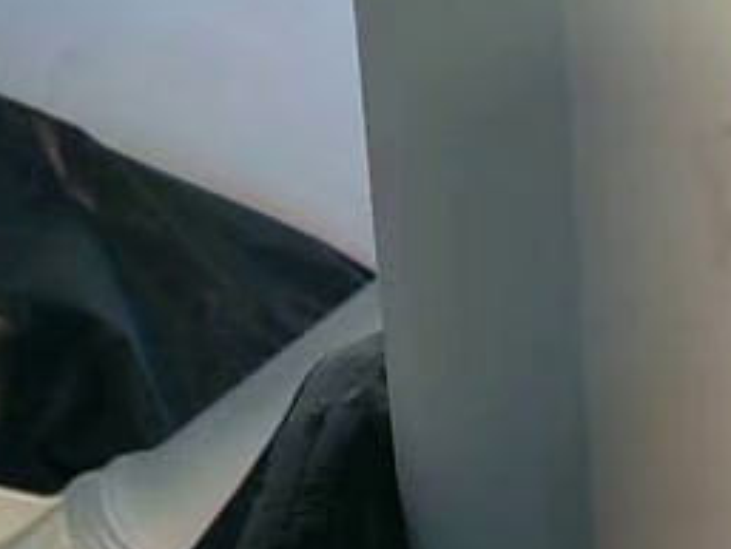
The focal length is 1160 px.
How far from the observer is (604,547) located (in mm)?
59

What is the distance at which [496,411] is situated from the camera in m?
0.062

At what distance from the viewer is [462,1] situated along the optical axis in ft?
0.201

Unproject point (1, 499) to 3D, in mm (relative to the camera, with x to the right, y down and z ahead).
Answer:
(-120, 75, 404)

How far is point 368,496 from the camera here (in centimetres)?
7.1

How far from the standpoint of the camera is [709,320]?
5.6 centimetres

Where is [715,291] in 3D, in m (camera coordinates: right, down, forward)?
(0.017, 0.001, 0.056)

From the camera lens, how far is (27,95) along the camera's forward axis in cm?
51.2

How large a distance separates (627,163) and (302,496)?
0.094 ft

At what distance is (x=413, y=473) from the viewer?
0.225ft

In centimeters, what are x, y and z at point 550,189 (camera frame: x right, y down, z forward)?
(0.9, -0.4, 5.9)

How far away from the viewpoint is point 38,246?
531 millimetres

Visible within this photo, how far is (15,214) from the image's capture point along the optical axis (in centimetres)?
52.9
